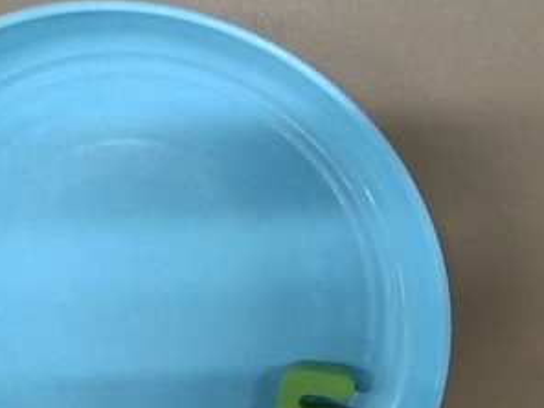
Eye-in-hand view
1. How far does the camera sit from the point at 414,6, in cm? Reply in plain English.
From the viewpoint of this photo, the point at 414,6 is 21.6 centimeters away.
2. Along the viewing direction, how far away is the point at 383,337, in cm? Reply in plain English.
Relative to the camera, the point at 383,337 sits at a depth of 22.5 centimeters.
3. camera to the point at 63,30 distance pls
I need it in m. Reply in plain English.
The point at 63,30 lies at roughly 0.201 meters from the camera.
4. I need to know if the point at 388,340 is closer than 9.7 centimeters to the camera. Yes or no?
no
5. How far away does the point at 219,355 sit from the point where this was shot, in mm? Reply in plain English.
Looking through the camera, the point at 219,355 is about 234 millimeters away.
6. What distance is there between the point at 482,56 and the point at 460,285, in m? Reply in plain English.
Measured in 3D, the distance from the point at 482,56 to the point at 460,285 is 0.072 meters.
